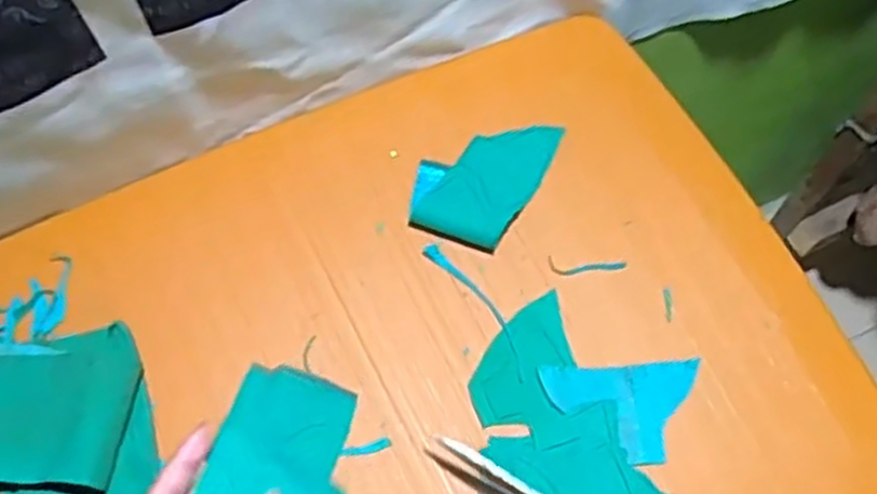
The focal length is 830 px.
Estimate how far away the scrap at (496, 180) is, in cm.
62.3
